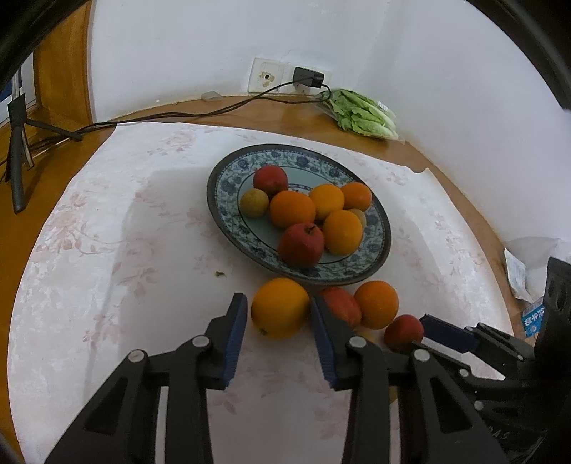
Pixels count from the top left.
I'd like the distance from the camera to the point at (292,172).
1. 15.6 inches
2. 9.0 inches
2
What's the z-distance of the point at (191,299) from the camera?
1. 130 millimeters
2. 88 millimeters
1
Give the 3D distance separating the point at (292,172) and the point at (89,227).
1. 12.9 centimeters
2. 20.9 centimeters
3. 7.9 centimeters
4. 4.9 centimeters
2
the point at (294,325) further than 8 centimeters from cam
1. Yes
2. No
1
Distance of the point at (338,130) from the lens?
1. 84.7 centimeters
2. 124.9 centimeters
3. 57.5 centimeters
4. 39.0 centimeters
4
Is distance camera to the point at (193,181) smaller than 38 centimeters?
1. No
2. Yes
2
